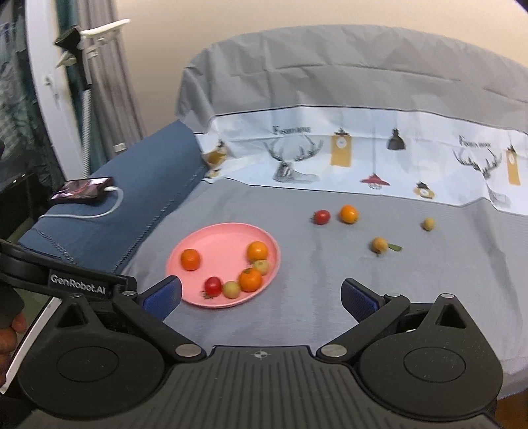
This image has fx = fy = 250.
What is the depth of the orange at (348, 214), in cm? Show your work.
Actual size ~ 4.2 cm
Edge pixels: (339, 210), (358, 219)
Size in pixels = sqrt((358 - 339)**2 + (219 - 210)**2) = 21 px
Distance = focal length * actual size / size in pixels = 250 * 4.2 / 21 = 50.0 cm
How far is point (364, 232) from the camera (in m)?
0.464
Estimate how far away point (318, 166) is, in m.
0.682
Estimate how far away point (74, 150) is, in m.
0.913
